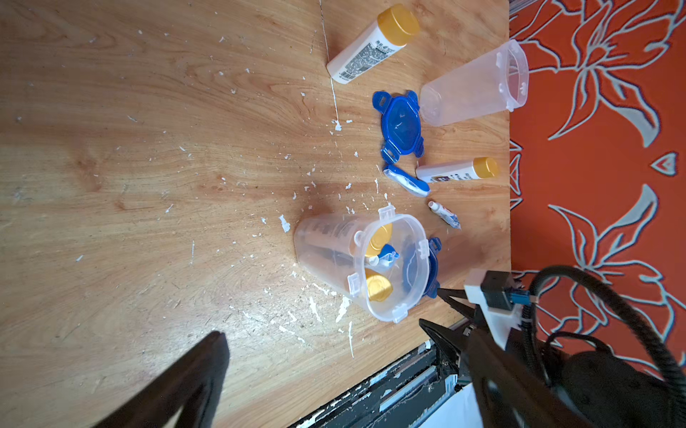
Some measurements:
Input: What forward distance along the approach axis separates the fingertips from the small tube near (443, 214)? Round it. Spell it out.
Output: thirty-two centimetres
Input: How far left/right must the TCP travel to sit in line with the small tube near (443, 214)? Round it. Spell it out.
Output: right: eighteen centimetres
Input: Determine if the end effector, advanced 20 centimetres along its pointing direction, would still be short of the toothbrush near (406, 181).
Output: yes
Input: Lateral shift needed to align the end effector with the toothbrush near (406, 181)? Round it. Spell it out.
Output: right: ten centimetres
